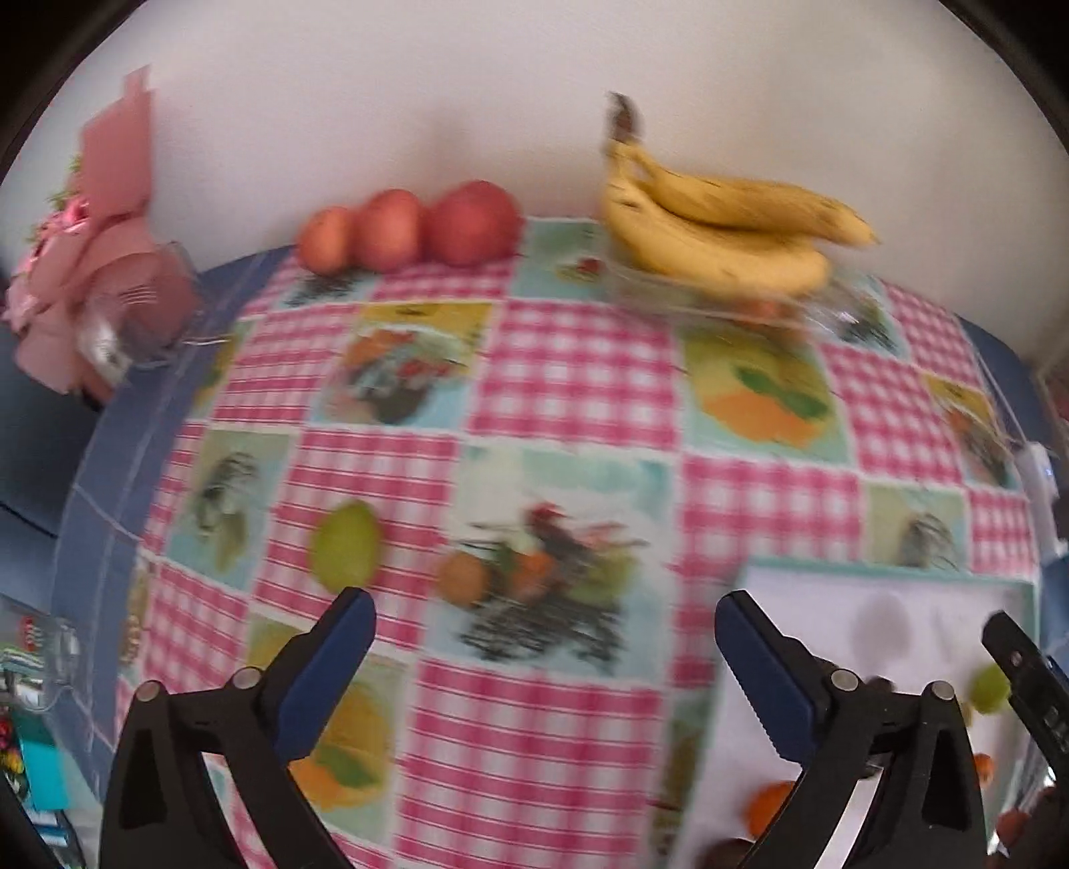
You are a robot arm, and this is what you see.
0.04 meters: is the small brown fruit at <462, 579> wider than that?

no

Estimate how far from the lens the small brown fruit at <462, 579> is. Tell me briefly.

Maybe 0.185 meters.

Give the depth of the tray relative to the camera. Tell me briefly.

Approximately 0.163 meters.

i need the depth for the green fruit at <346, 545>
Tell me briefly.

0.184 meters from the camera.

